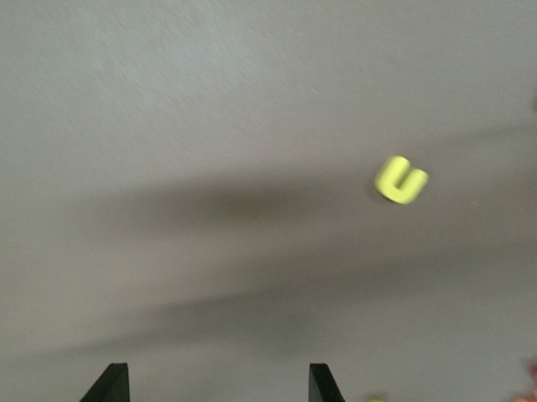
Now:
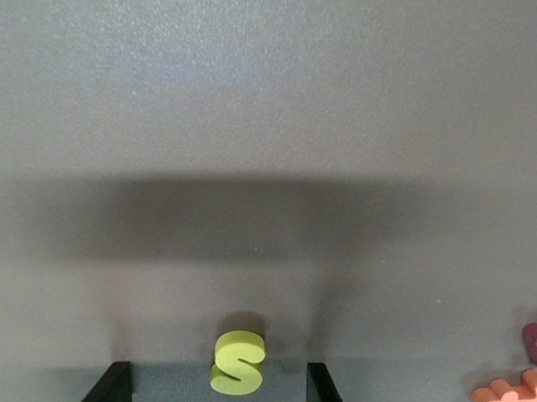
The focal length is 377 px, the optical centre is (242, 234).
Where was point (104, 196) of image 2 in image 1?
[304, 355]
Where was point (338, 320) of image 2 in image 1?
[426, 386]
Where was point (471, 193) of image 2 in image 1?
[483, 312]
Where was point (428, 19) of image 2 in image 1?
[444, 247]
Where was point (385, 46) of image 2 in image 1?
[426, 262]
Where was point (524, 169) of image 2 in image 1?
[508, 295]
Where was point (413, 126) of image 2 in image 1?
[446, 291]
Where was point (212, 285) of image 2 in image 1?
[359, 383]
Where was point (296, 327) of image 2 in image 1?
[404, 394]
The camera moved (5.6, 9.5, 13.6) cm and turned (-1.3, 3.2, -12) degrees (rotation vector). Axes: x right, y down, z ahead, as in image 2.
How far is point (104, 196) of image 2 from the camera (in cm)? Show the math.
Match in image 1: (304, 355)
Lens distortion: small
Without the rotation = (304, 355) rotated by (1.3, -3.2, 12) degrees = (257, 353)
Parallax in y = 353 - 196 = 157 px
Pixels from centre = 353 - 234 = 119 px
Depth = (focal length × move down - pixels from centre × move ahead) / parallax = (377 × 9.5 - 119 × 13.6) / 157 = (3581.5 - 1618.4) / 157 = 1963.1 / 157 = 12.5 cm
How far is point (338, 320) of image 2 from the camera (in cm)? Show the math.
Match in image 1: (426, 386)
Lens distortion: small
Without the rotation = (426, 386) rotated by (1.3, -3.2, 12) degrees = (366, 404)
Parallax in y = 404 - 320 = 84 px
Pixels from centre = 404 - 234 = 170 px
Depth = (focal length × move down - pixels from centre × move ahead) / parallax = (377 × 9.5 - 170 × 13.6) / 84 = (3581.5 - 2312) / 84 = 1269.5 / 84 = 15.1 cm
